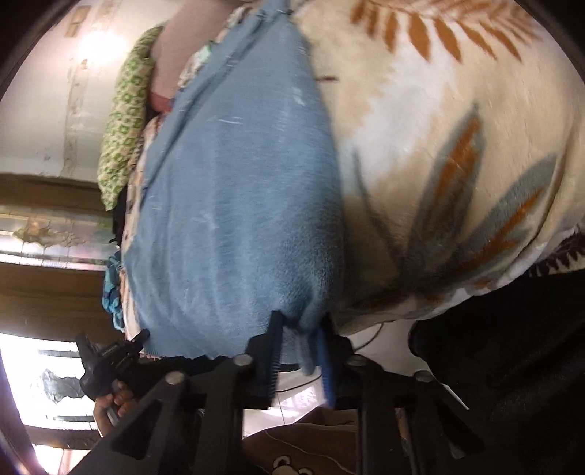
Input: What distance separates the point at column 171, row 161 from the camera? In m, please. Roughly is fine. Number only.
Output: 0.24
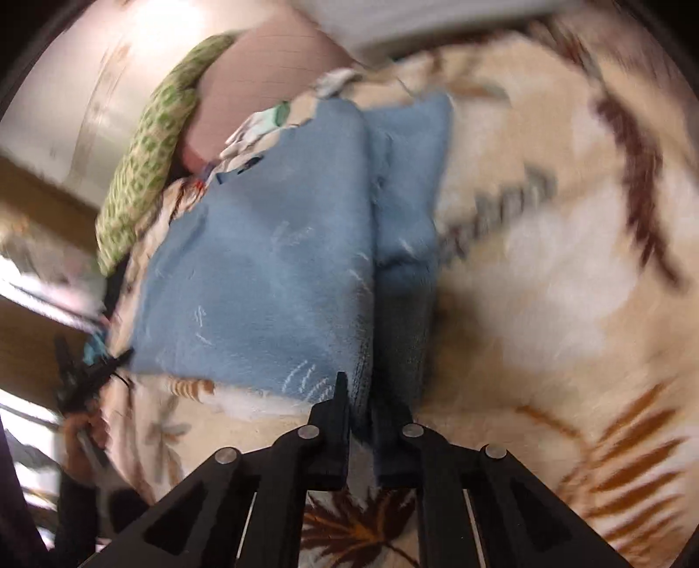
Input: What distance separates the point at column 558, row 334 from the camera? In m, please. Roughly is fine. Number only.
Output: 0.10
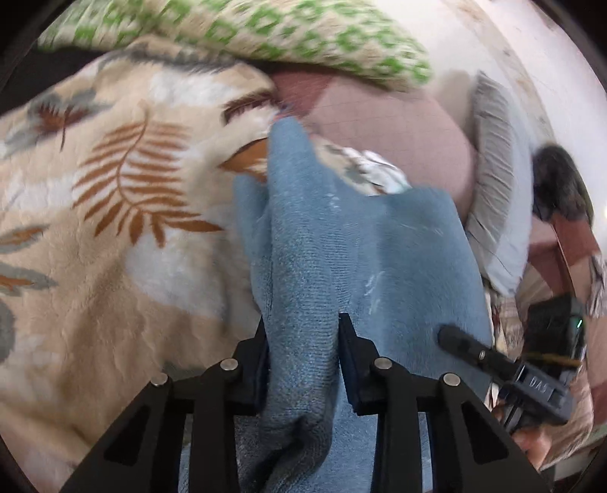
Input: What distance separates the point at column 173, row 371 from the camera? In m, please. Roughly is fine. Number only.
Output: 0.13
